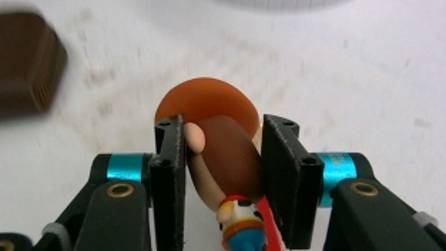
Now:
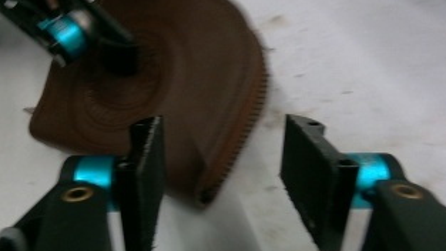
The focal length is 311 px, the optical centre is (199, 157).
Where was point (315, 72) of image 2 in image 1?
[112, 44]
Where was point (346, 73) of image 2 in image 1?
[133, 41]
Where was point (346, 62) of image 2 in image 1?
[132, 34]
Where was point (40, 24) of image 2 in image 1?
moved
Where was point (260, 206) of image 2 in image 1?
[83, 133]
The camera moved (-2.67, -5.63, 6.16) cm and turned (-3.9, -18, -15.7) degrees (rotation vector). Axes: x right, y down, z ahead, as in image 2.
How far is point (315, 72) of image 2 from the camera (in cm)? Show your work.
Match in image 1: (112, 44)
Lens distortion: small
With the camera's turn undone = (112, 44) rotated by (3.9, 18, 15.7) degrees = (246, 16)
Parallax in x = 246 - 315 = -69 px
Pixels from centre = 246 - 199 = 47 px
Depth = (focal length * move right - pixels from centre * move ahead) / parallax = (311 * (-2.67) - 47 * 6.16) / (-69) = (-830.37 - 289.52) / (-69) = -1119.89 / (-69) = 16.2 cm
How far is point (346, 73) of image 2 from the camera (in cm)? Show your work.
Match in image 1: (133, 41)
Lens distortion: small
With the camera's turn undone = (133, 41) rotated by (3.9, 18, 15.7) degrees = (268, 16)
Parallax in x = 268 - 346 = -78 px
Pixels from centre = 268 - 199 = 69 px
Depth = (focal length * move right - pixels from centre * move ahead) / parallax = (311 * (-2.67) - 69 * 6.16) / (-78) = (-830.37 - 425.04) / (-78) = -1255.41 / (-78) = 16.1 cm
